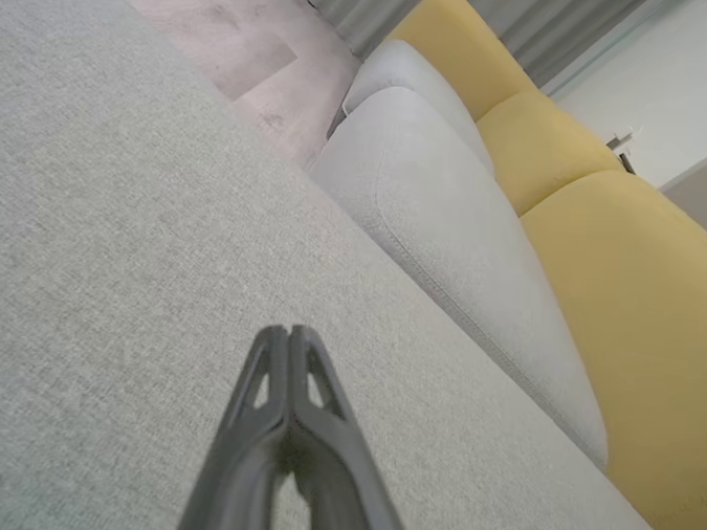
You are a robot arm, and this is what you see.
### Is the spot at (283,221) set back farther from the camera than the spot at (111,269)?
yes

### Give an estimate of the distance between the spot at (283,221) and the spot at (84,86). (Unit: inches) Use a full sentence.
As the crow flies, the spot at (283,221) to the spot at (84,86) is 5.0 inches.

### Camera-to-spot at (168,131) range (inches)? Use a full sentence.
The distance from the camera to the spot at (168,131) is 10.6 inches.

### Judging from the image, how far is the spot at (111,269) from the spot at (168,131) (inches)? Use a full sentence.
Measured point to point, the spot at (111,269) and the spot at (168,131) are 4.7 inches apart.

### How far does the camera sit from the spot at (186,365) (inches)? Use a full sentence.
The camera's distance to the spot at (186,365) comes out to 6.9 inches.

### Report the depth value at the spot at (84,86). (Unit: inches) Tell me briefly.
The spot at (84,86) sits 9.3 inches from the camera.

